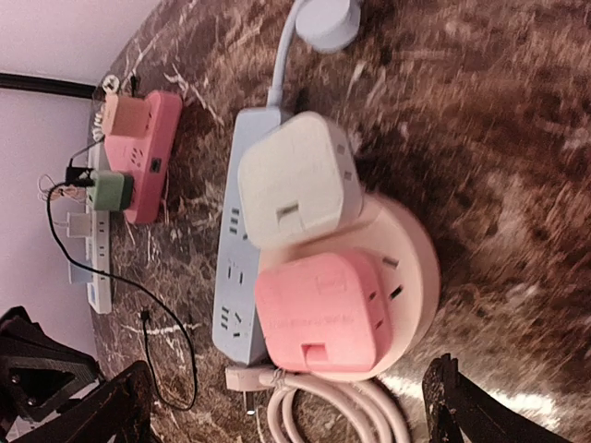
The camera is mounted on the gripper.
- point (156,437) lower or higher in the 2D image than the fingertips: lower
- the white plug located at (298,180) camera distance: 14.5 centimetres
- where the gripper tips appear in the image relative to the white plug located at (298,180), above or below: below
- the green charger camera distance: 30.3 centimetres
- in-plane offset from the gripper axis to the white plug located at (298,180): right by 0.5 centimetres and up by 4.2 centimetres
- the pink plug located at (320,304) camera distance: 13.4 centimetres
